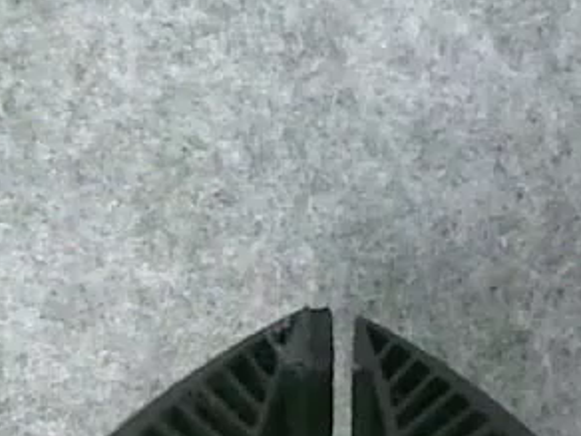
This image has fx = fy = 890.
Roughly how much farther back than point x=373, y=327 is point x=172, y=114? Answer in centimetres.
It's 2.4 cm deeper.
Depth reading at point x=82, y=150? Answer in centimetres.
That's 15.2 cm.
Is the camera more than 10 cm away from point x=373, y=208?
yes
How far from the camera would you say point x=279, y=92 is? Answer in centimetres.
It's roughly 14.6 cm from the lens.
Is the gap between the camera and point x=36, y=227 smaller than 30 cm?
yes
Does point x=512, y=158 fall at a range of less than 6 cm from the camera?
no
